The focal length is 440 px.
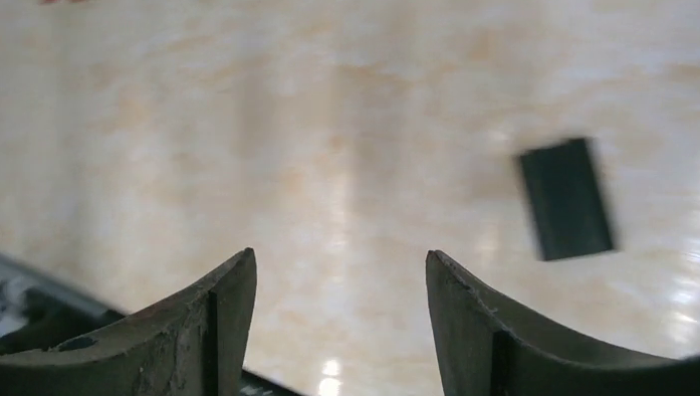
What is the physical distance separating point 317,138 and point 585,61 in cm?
17.1

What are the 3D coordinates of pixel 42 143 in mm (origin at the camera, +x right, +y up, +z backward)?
(-342, 61, -479)

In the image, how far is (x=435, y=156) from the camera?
27.0cm

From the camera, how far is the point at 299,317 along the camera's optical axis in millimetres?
345

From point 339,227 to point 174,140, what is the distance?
17.5cm

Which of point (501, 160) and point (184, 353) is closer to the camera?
point (184, 353)

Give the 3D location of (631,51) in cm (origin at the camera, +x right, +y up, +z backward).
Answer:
(14.0, 7.3, -21.4)

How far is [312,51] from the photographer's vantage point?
29.9 cm

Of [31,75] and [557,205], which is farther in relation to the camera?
[31,75]

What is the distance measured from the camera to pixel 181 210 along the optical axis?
39.0 cm

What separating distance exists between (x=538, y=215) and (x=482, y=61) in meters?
0.093

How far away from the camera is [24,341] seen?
457mm

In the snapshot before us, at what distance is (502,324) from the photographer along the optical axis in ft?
0.278

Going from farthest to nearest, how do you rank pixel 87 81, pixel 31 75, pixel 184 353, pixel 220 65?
pixel 31 75, pixel 87 81, pixel 220 65, pixel 184 353

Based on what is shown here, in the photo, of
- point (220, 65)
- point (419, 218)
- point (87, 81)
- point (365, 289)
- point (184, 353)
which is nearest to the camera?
point (184, 353)

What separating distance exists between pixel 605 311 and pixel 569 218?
2.23 inches

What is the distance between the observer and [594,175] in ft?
0.742

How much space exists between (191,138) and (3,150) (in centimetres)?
32.6

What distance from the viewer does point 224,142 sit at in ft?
1.151

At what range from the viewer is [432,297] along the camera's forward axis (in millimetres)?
139

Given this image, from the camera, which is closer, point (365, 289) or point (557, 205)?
point (557, 205)

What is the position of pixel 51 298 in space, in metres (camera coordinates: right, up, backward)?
(-0.358, -0.120, -0.518)

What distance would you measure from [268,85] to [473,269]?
19.4cm
